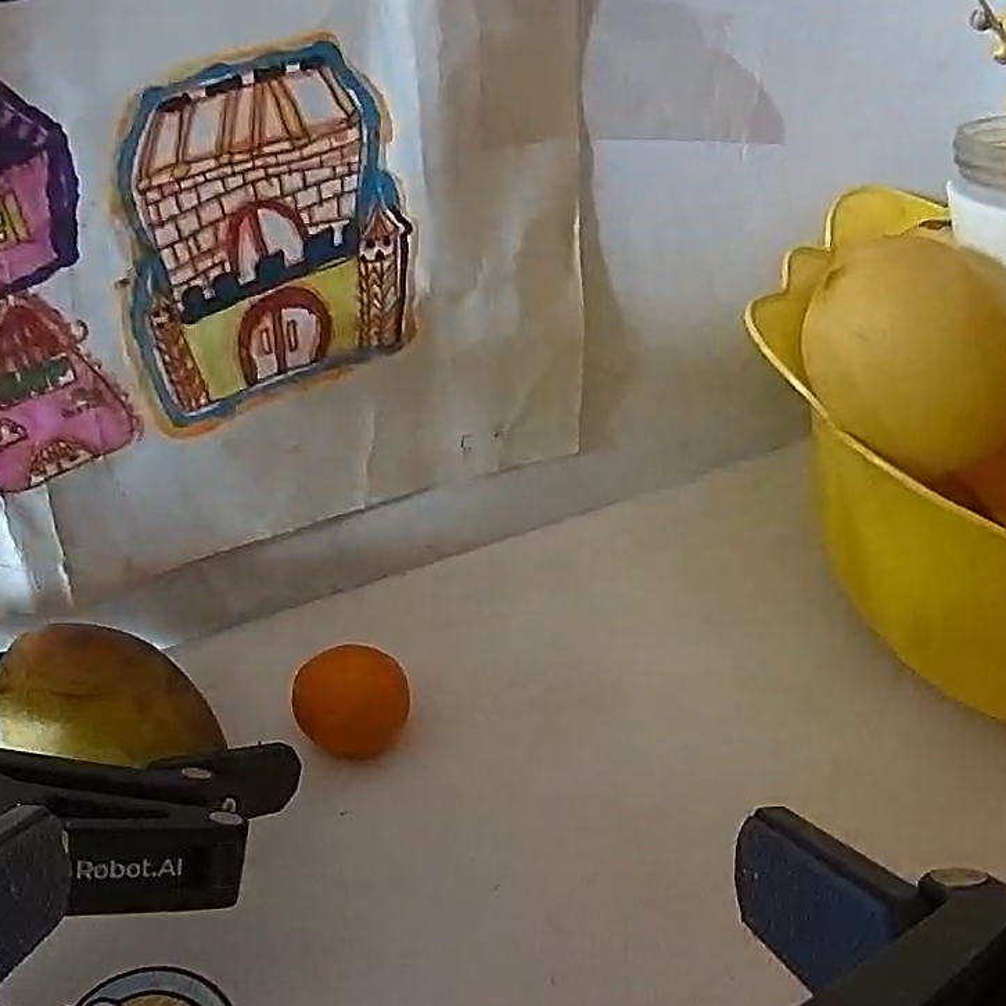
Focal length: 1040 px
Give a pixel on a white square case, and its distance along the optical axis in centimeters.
This photo doesn't show any white square case.
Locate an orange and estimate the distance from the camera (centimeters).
(x=348, y=701), 28.9 cm
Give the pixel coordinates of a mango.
(x=104, y=694)
